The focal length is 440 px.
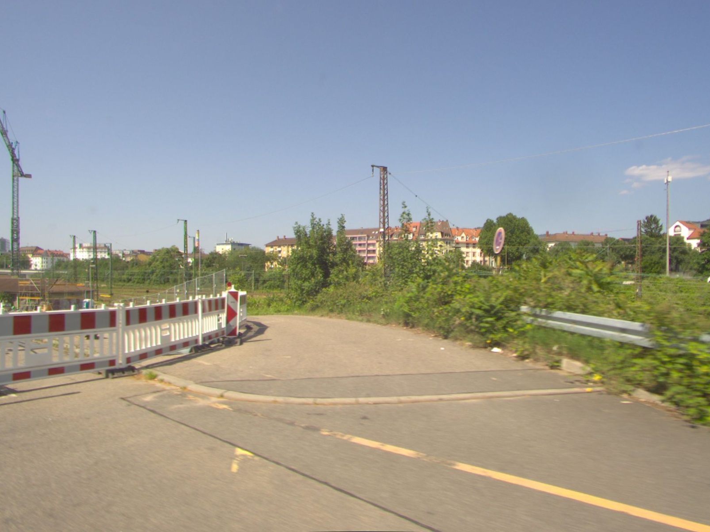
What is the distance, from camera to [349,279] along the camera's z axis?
21.7m

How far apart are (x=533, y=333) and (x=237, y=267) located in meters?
31.5

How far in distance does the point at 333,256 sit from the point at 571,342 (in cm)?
1780

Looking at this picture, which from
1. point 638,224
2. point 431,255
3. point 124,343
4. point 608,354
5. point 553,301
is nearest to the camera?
point 608,354

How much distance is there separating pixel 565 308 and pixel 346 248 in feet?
58.6

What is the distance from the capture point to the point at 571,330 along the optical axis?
7198mm

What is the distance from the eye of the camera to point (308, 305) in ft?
72.4

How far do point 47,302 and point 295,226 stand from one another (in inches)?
2406

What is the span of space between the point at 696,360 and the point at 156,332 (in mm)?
11791

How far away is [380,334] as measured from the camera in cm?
1134

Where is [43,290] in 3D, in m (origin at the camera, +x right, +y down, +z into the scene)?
(-47.96, 3.63, 67.85)

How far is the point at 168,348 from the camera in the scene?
8108 millimetres

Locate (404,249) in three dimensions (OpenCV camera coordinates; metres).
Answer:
(1.96, -0.62, 17.32)

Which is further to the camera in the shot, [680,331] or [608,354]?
[608,354]

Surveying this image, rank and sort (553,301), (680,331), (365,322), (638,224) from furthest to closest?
(638,224) → (365,322) → (553,301) → (680,331)

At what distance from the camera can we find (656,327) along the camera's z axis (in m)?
5.49

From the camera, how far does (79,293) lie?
7341 cm

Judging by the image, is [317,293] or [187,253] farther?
[187,253]

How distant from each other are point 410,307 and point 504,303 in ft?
12.5

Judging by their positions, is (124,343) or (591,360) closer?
(591,360)

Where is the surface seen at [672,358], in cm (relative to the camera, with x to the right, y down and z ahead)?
(399, 112, 539)

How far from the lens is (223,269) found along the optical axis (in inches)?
702

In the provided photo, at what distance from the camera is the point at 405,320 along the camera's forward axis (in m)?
12.7
